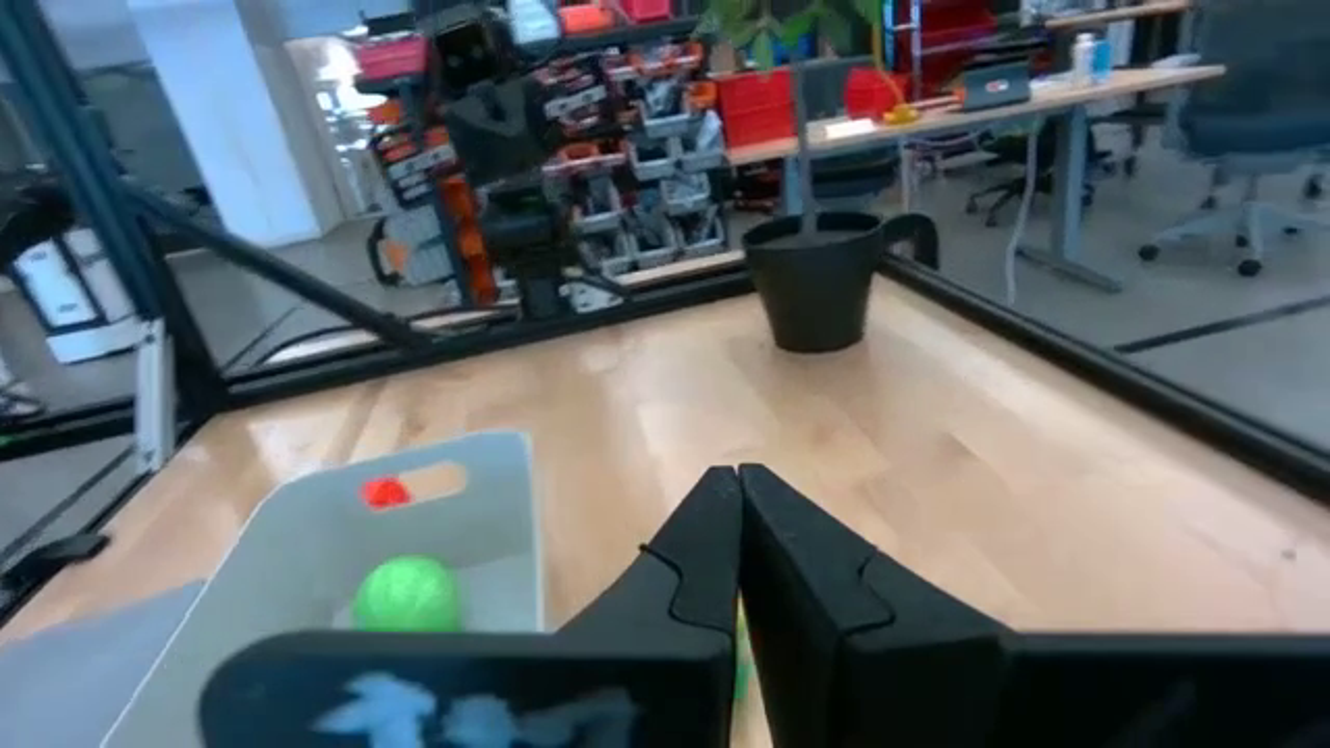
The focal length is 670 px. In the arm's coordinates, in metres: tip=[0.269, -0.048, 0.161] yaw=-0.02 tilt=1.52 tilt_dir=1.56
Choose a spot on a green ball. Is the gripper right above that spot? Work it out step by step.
Green ball: at (408, 589)
Where the gripper would land: below the image
Offset right in the image ≈ -0.156 m
Offset up in the image ≈ 0.151 m
Image right, in the arm's axes = (cos(yaw), sin(yaw)) = (cos(-0.02), sin(-0.02)) = (1.000, -0.020)
Image up, in the arm's axes = (-sin(yaw), cos(yaw)) = (0.020, 1.000)
Move = offset right × image right + offset up × image up = -0.156 × (1.000, -0.020) + 0.151 × (0.020, 1.000) = (-0.153, 0.154) m
Target = tip + move = (0.269, -0.048) + (-0.153, 0.154) = (0.116, 0.106) m
Distance to move = √((-0.153)² + 0.154²) = 0.217 m
Lined up (within 0.02 m)? 0.217 ≥ 0.02, so no
